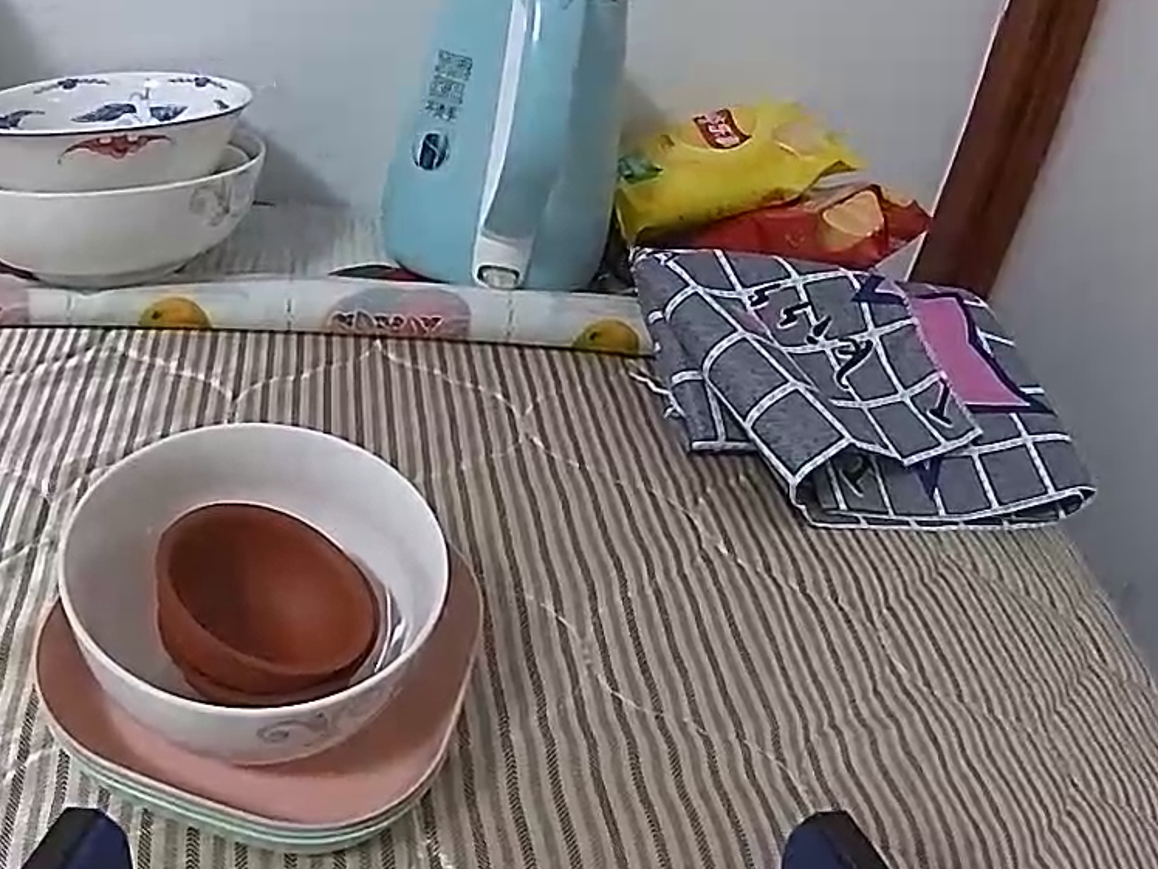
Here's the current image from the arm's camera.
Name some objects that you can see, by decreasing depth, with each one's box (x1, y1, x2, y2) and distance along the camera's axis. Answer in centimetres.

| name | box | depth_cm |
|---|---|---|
| yellow snack bag | [615, 102, 862, 245] | 58.1 |
| red snack bag | [687, 183, 930, 270] | 53.0 |
| checkered cloth | [633, 249, 1095, 528] | 50.6 |
| white bowl | [59, 423, 449, 767] | 32.6 |
| brown bowl | [155, 503, 379, 705] | 30.7 |
| pink plate | [36, 556, 483, 833] | 28.2 |

